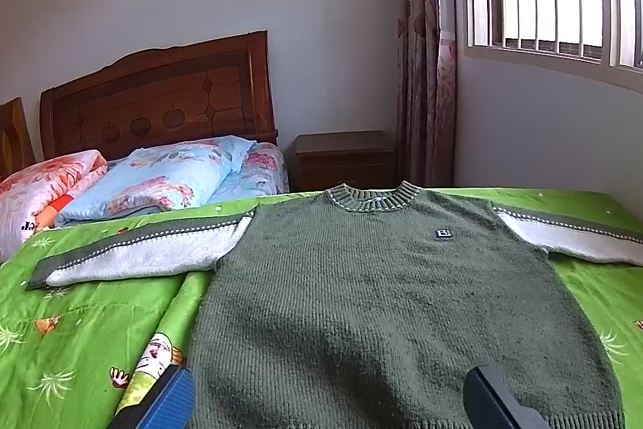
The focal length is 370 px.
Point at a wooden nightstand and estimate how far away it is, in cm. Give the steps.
Position in the image: (360, 158)
Endpoints: (297, 162), (395, 159)
Size in the image = sqrt((395 - 297)^2 + (162 - 159)^2) = 98 px
Physical size: about 47.4 cm
Depth = focal length * physical size / size in the image = 370 * 47.4 / 98 = 179.0 cm
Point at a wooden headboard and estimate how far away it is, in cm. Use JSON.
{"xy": [208, 88], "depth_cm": 169.7}
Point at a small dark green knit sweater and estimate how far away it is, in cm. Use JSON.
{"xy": [350, 309], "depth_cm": 37.4}
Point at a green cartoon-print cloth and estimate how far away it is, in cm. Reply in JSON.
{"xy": [33, 370], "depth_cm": 31.6}
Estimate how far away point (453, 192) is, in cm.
65.1
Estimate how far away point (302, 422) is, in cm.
26.2
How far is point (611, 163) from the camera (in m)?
0.62
